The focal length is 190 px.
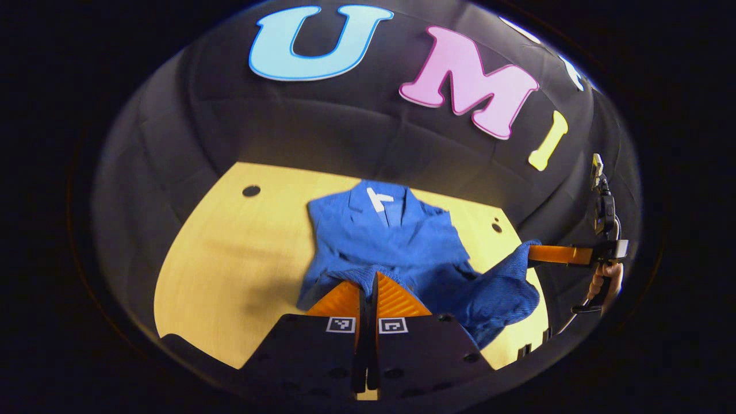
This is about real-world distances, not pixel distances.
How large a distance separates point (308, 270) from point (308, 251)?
0.159 feet

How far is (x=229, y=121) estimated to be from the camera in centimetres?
33.9

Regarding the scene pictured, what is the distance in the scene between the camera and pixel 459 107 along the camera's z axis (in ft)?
1.093

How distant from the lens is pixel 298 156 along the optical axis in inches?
18.88

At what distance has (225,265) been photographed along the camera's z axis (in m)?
0.262

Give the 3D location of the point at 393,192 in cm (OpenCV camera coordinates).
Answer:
(7.9, -6.3, 53.9)

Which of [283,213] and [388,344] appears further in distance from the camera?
[283,213]

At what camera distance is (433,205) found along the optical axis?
554 mm

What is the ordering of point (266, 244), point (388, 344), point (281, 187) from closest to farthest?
point (388, 344) < point (266, 244) < point (281, 187)

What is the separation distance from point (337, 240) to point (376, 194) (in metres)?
0.213

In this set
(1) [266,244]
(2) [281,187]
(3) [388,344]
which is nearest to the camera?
(3) [388,344]

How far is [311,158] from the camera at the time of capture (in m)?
0.489

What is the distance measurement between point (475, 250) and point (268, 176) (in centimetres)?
65.1

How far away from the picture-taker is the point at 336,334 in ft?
0.205

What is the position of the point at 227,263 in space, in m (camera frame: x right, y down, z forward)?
(-0.270, 0.113, 0.267)

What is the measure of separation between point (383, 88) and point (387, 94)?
18 mm

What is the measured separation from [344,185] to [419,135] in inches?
10.28

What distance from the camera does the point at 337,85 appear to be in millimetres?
305

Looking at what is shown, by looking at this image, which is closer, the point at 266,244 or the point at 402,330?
the point at 402,330

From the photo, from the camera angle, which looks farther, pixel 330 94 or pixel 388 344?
pixel 330 94

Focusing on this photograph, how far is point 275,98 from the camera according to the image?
0.312 meters

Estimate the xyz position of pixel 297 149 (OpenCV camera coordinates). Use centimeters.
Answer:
(-19.4, -19.7, 46.0)

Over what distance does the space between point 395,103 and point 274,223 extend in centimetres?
40.6
